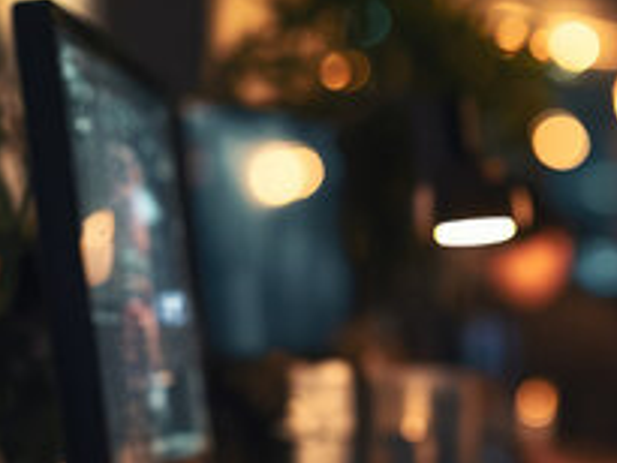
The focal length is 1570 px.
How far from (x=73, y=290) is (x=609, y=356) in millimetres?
3767

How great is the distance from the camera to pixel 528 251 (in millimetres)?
4771

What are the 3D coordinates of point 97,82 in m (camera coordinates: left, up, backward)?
(0.20, 0.14, -1.56)

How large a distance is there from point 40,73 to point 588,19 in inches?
246

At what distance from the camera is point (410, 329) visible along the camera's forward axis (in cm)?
378

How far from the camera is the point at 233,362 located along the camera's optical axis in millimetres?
2671

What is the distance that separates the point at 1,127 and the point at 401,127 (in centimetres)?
138

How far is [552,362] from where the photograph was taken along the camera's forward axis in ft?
16.2

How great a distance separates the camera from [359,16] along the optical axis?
3265 millimetres

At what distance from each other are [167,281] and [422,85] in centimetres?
153

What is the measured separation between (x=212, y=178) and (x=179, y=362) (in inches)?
36.4

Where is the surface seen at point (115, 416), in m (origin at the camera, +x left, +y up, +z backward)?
(0.17, -0.17, -1.44)

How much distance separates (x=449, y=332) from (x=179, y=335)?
2377 mm

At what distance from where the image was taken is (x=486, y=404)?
3573mm

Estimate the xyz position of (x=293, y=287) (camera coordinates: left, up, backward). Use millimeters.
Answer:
(28, -111, -3143)

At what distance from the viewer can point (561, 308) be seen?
496 cm

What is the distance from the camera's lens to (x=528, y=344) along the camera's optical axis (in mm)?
4966

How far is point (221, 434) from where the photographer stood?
8.51 ft
